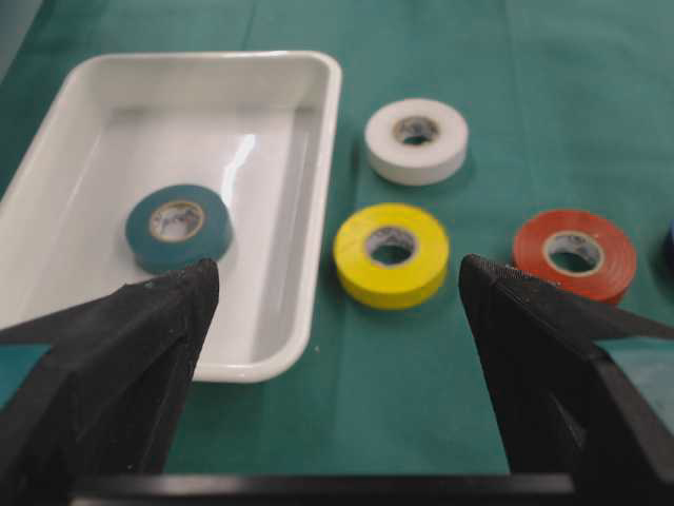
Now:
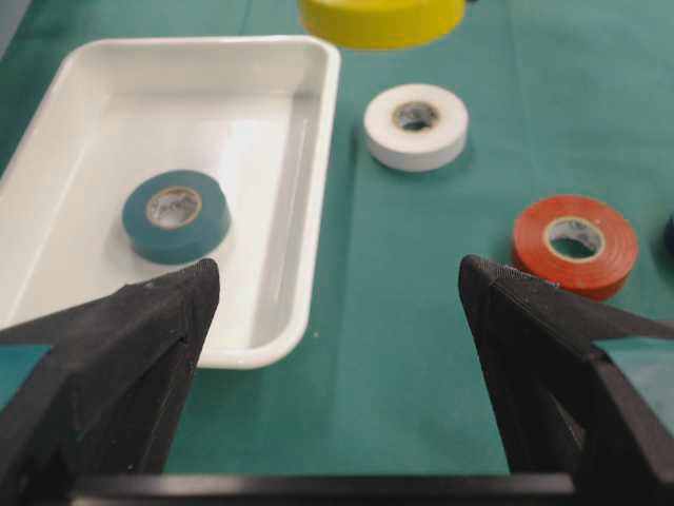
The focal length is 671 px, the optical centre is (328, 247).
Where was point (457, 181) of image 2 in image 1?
[457, 196]
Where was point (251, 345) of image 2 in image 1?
[252, 359]
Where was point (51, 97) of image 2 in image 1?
[55, 112]
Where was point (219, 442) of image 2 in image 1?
[221, 456]
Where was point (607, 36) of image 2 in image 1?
[605, 51]
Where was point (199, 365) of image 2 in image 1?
[200, 374]
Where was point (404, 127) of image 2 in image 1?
[405, 141]
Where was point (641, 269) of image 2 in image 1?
[641, 285]
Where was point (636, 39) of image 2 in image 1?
[635, 55]
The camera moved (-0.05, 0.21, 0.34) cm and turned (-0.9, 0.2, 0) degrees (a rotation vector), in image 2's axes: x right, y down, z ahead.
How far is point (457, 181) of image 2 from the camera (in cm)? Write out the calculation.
In image 1: (457, 196)
Lens distortion: small
Without the rotation = (457, 196) rotated by (0.9, -0.2, 0) degrees = (455, 185)
Disparity in y = 185 − 181 = 4 px, too small to triangulate
Depth ≈ 47.9 cm
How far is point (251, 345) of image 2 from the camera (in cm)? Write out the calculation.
In image 1: (252, 359)
Lens distortion: small
Without the rotation = (252, 359) rotated by (0.9, -0.2, 0) degrees = (250, 348)
Disparity in y = 348 − 345 = 3 px, too small to triangulate
Depth ≈ 41.0 cm
